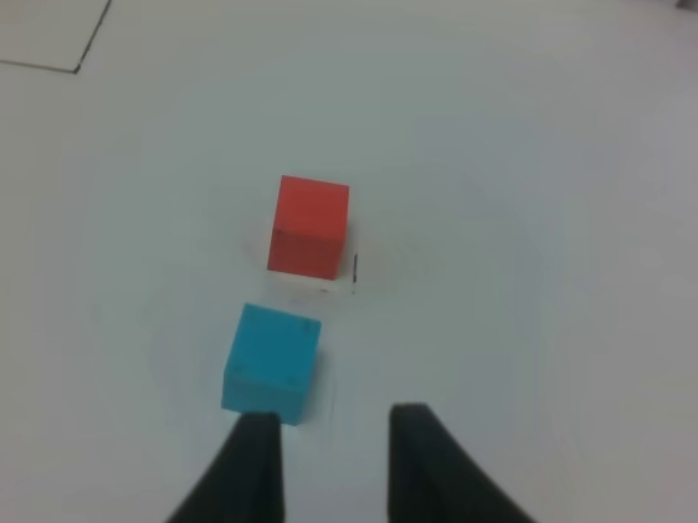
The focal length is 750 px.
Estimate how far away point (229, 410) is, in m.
0.374
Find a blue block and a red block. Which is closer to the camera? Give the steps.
Blue block: pixel (272, 362), depth: about 35.9 cm
Red block: pixel (309, 225), depth: about 40.7 cm
Depths: 35.9 < 40.7
Closer to the camera: blue block
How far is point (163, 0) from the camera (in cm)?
57.8
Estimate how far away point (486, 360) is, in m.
0.414
